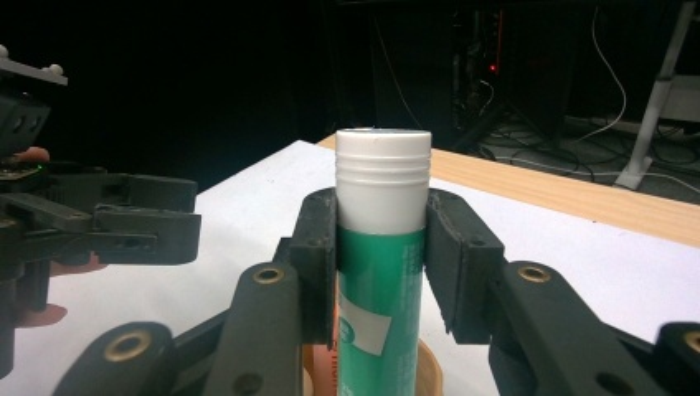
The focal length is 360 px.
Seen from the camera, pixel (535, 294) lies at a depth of 6.3 cm.
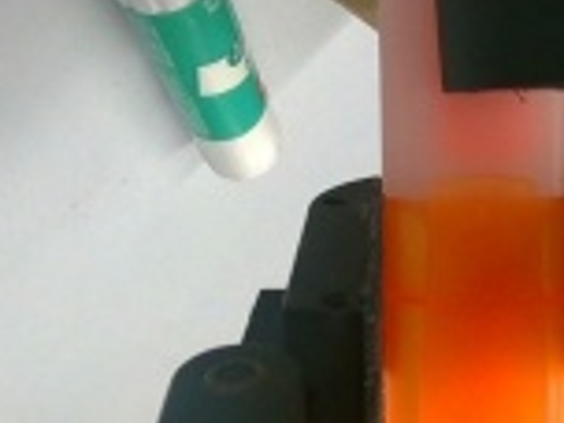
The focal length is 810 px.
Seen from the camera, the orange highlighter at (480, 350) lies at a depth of 8.5 cm.
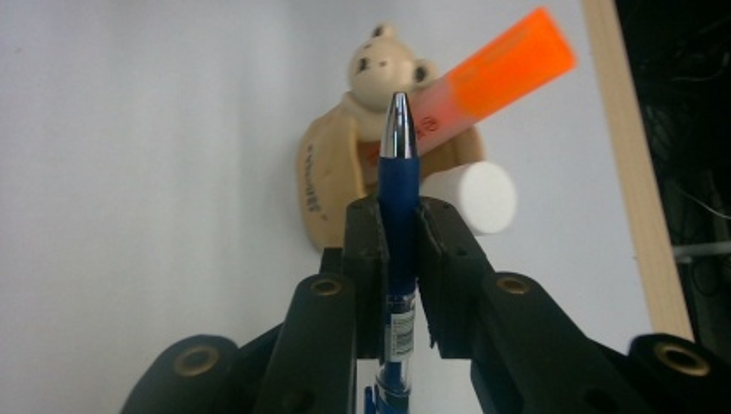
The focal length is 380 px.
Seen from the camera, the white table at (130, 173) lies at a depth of 17.8 cm.
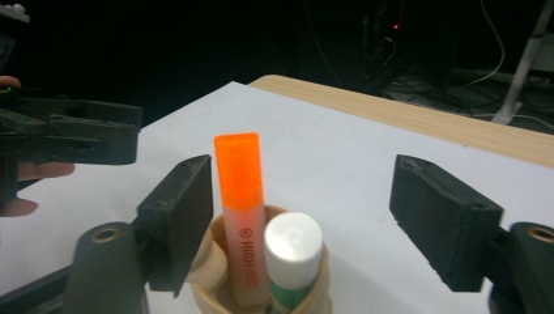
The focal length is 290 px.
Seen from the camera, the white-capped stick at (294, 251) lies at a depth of 11.5 cm.
